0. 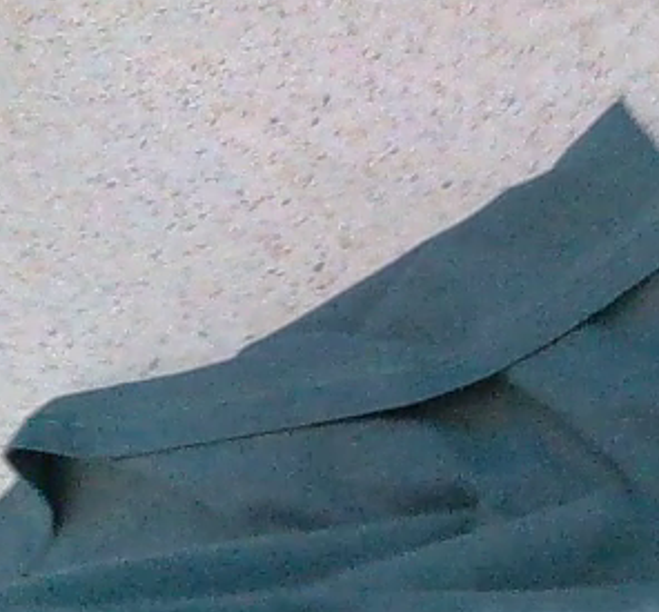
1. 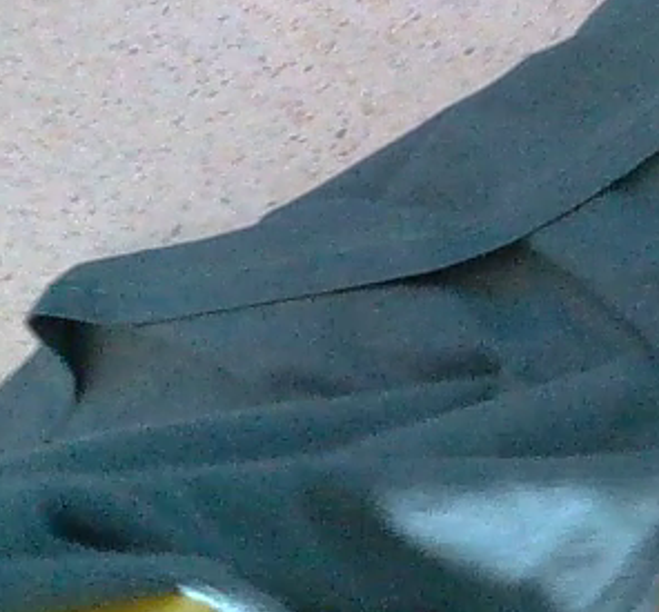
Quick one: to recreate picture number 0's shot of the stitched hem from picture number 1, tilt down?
no
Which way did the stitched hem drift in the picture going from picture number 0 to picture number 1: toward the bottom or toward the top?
toward the top
